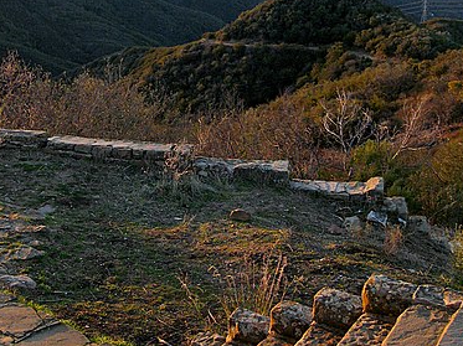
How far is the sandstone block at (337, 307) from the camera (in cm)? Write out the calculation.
Endpoints: (313, 298), (360, 314)
Real size ≈ 26.4 cm
Apparent size = √((360 − 313)² + (314 − 298)²) = 50 px
Focal length ≈ 650 px
Distance from the camera = focal length × real size / apparent size = 650 × 26.4 / 50 = 343.2 cm
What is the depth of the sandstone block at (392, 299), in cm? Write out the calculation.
Endpoints: (362, 290), (411, 304)
Real size ≈ 26.9 cm
Apparent size = √((411 − 362)² + (304 − 290)²) = 51 px
Distance from the camera = focal length × real size / apparent size = 650 × 26.9 / 51 = 342.8 cm
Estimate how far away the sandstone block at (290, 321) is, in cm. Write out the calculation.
Endpoints: (269, 321), (311, 321)
Real size ≈ 22.5 cm
Apparent size = 311 − 269 = 42 px
Distance from the camera = focal length × real size / apparent size = 650 × 22.5 / 42 = 348.2 cm
